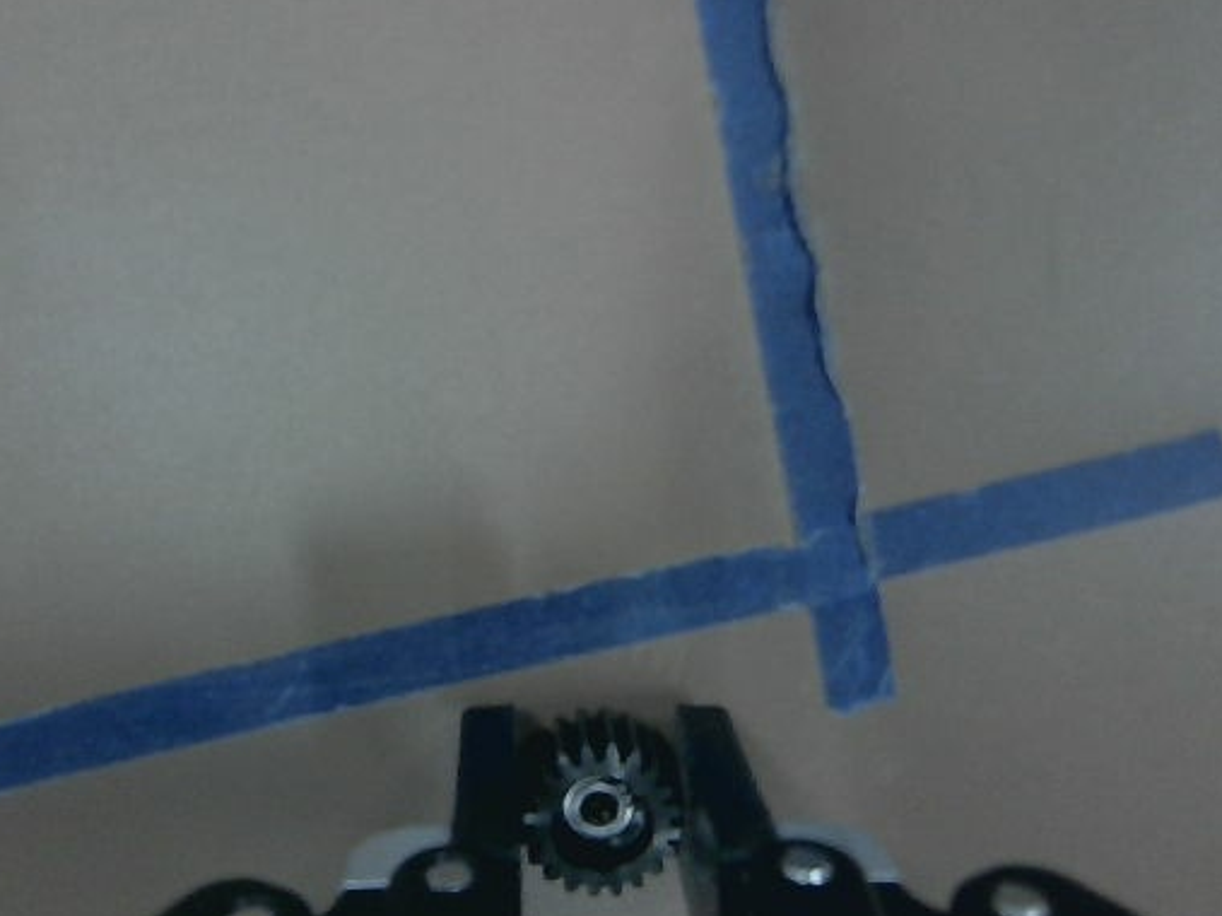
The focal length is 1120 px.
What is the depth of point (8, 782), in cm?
15.5
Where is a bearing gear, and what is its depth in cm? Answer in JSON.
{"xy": [594, 779], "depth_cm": 14.3}
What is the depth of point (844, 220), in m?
0.14
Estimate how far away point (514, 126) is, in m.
0.14
